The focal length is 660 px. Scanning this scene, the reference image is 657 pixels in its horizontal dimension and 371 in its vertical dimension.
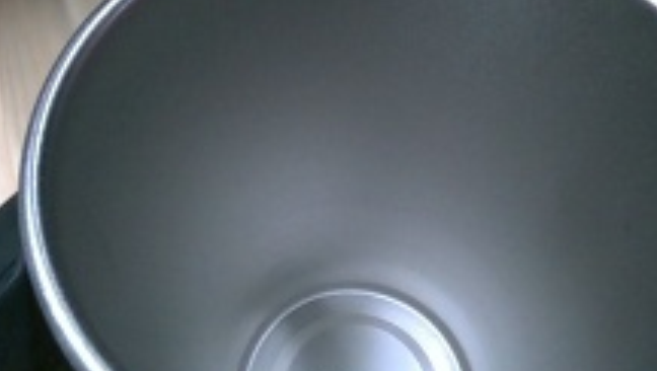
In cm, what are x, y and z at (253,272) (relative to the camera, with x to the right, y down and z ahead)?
(-1.3, 1.5, 12.0)

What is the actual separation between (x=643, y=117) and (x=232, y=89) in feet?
0.183

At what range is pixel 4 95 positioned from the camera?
291 millimetres

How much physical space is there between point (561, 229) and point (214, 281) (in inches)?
2.15

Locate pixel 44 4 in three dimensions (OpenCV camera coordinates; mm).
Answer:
(-141, -90, 318)

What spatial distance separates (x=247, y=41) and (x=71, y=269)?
4.1 cm

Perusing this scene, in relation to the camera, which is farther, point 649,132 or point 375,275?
point 375,275

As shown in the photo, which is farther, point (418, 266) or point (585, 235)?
point (418, 266)

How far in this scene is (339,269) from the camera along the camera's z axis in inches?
5.17

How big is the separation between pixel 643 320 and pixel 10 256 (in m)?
0.075

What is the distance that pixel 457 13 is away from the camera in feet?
0.310

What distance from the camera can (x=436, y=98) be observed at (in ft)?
0.345

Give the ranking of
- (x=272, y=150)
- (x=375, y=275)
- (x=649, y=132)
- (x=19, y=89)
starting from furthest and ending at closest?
(x=19, y=89) → (x=375, y=275) → (x=272, y=150) → (x=649, y=132)

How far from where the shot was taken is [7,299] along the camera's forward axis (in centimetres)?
6.6

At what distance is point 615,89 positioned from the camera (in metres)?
0.088

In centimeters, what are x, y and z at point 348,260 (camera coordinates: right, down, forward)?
(0.4, 1.4, 13.1)

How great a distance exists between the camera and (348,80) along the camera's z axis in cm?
10.4

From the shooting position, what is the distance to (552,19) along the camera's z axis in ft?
0.295

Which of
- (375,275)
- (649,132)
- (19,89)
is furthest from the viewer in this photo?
(19,89)

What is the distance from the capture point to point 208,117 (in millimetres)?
96

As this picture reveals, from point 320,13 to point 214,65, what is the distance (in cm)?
1.7

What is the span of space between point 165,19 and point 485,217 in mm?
62

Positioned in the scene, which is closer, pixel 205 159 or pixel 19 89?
pixel 205 159
